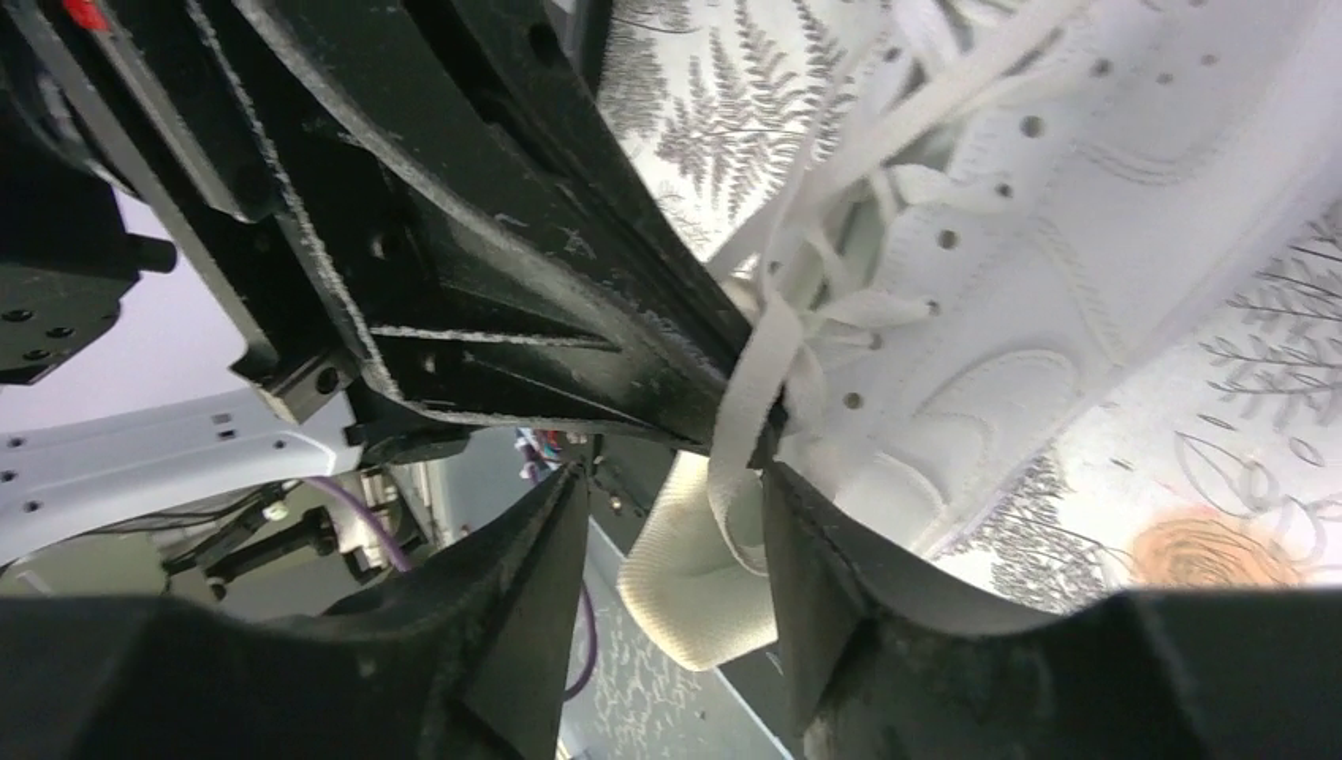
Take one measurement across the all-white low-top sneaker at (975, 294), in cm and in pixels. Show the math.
Actual size ~ 8.6 cm
Endpoints: (840, 144), (1079, 410)
Size in pixels = sqrt((1079 - 840)**2 + (410 - 144)**2) = 358 px
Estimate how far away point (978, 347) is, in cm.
15.1
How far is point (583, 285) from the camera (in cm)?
11.3
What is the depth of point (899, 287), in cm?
14.7
